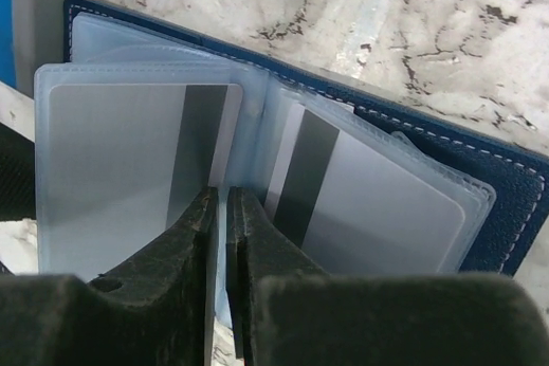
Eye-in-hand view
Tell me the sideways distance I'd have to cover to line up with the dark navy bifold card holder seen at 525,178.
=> right 0.069 m
